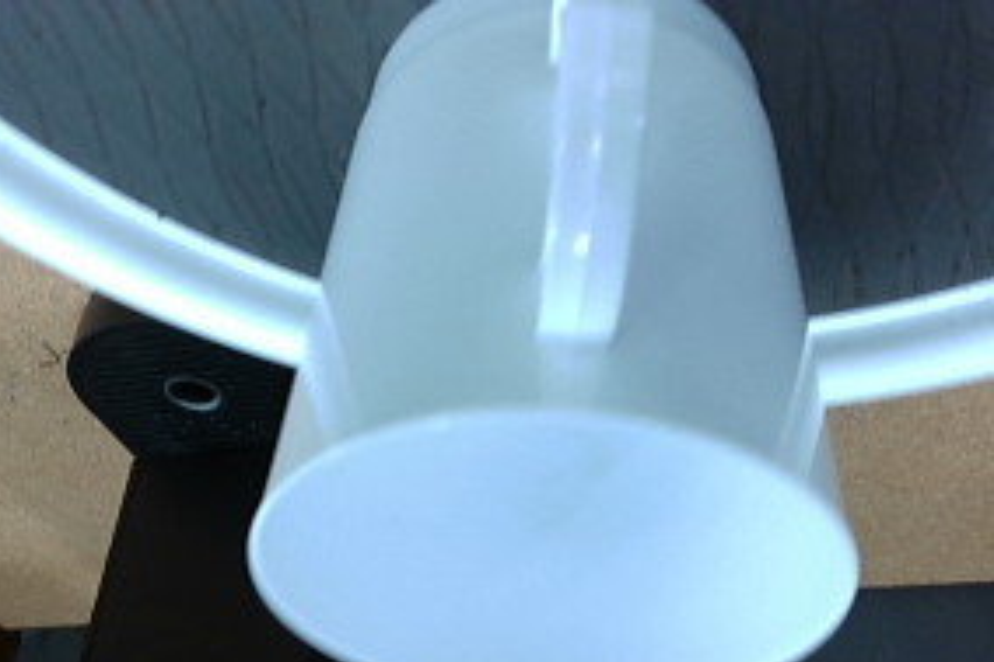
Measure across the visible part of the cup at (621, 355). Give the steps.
Real size ≈ 6.0 cm
Edges: (306, 355), (810, 355)
Apparent size = 810 − 306 = 504 px
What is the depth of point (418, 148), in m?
0.138
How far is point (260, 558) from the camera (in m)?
0.129
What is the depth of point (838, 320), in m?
0.208
